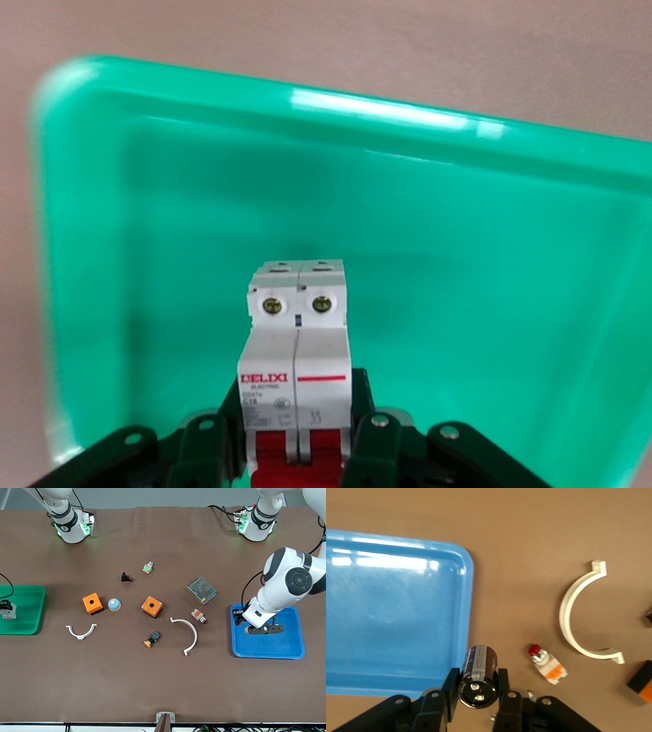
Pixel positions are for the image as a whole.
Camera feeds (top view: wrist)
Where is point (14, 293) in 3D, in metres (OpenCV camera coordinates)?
(-0.191, 0.029, 0.238)

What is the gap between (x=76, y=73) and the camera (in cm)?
17.0

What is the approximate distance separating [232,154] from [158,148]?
0.040 m

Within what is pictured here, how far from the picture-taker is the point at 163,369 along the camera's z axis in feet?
0.826

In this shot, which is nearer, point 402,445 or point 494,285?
point 402,445

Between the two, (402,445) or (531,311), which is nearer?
(402,445)

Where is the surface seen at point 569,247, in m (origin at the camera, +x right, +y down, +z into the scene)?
(0.133, 0.001, 0.216)

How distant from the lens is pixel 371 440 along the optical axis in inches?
4.15

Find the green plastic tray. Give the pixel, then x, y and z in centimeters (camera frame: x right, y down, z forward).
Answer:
(489, 265), at (9.0, 1.1, 22.1)

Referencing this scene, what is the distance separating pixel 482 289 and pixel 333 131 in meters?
0.123

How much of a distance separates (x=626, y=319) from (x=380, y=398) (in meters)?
0.149

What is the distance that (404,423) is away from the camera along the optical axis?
0.408ft

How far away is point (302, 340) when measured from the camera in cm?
14.1

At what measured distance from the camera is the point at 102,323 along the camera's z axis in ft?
0.734

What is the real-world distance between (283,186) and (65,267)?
12.0 centimetres

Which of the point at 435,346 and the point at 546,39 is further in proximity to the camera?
the point at 435,346

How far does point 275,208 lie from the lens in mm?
216

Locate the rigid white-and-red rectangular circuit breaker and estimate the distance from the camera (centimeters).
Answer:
[297, 377], 12.8 centimeters

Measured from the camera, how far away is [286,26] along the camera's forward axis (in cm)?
18.8
